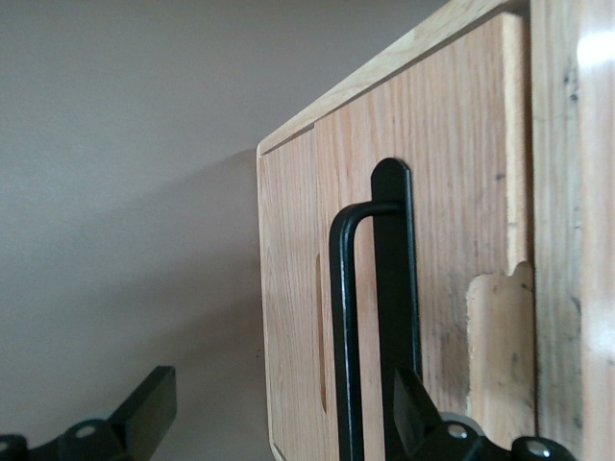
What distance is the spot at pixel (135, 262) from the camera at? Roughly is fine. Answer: 37 centimeters
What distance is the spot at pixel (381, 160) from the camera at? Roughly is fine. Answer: 19 centimeters
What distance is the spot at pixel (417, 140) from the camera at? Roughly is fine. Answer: 17 centimeters
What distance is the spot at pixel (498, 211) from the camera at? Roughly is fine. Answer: 14 centimeters
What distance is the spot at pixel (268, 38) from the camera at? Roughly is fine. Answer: 42 centimeters
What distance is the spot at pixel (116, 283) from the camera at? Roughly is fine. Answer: 36 centimeters
